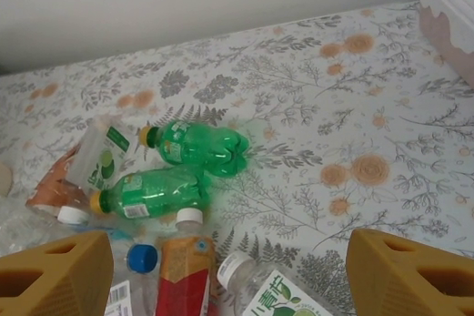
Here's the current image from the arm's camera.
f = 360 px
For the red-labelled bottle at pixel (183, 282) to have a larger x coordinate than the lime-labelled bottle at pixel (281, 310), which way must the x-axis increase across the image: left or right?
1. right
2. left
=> 2. left
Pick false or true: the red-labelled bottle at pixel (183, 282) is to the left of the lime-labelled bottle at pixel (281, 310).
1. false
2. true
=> 2. true
